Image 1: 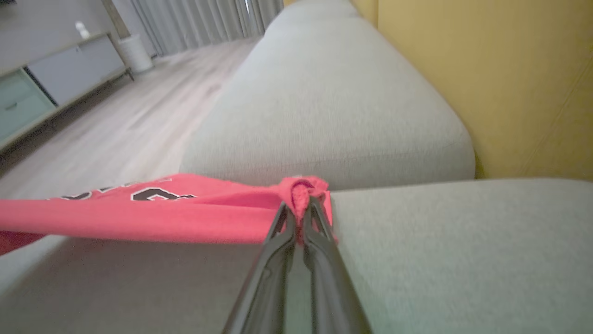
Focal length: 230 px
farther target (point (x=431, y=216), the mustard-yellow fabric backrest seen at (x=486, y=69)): the mustard-yellow fabric backrest seen at (x=486, y=69)
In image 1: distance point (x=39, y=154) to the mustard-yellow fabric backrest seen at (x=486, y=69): 2401 millimetres
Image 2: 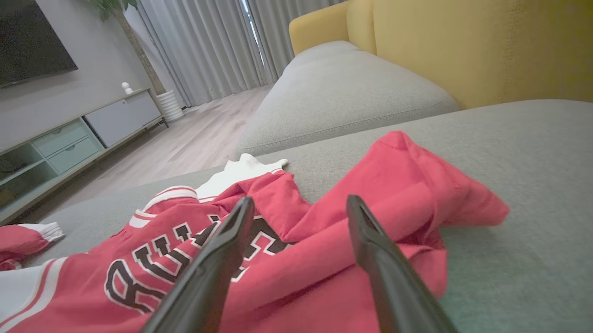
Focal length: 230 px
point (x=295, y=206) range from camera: 199 millimetres
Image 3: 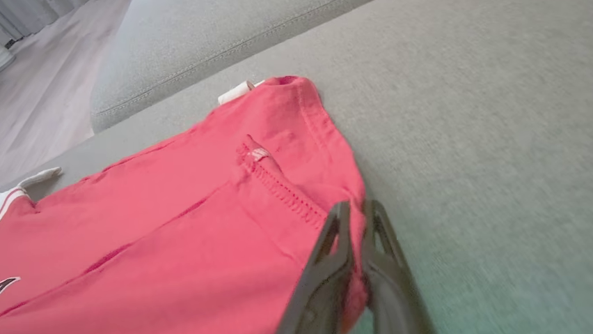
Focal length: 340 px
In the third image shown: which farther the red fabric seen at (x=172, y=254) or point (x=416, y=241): the red fabric seen at (x=172, y=254)
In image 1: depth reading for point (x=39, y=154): 1510 millimetres
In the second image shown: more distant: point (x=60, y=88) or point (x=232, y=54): point (x=232, y=54)
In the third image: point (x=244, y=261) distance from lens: 168 millimetres
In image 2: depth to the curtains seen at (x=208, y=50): 3286 millimetres
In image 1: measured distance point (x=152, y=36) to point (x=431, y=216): 4064 millimetres
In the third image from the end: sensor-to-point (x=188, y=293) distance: 200 millimetres
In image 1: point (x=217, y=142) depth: 445 millimetres
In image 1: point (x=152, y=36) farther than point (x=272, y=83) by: 2467 millimetres
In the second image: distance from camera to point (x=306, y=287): 143 millimetres
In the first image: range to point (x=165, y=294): 202 millimetres
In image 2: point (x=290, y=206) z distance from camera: 198 millimetres
